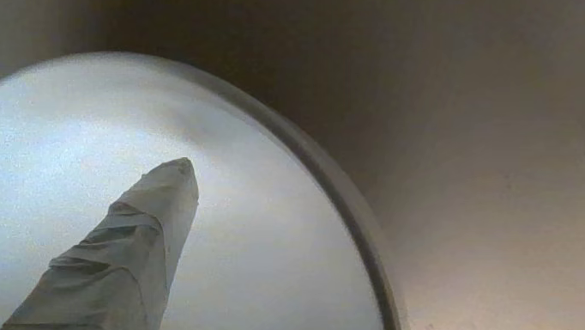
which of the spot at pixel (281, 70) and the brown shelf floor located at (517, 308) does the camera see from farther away The spot at pixel (281, 70).
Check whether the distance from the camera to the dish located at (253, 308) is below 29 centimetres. Yes.
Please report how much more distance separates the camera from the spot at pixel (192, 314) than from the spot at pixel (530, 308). About 2.7 centimetres.
